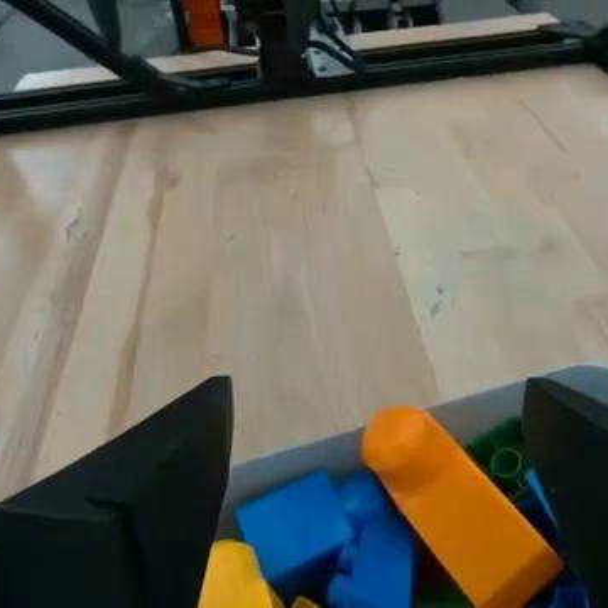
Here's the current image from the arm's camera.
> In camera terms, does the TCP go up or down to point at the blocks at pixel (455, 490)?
down
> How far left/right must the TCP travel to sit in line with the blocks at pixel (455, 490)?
0.031 metres to the right
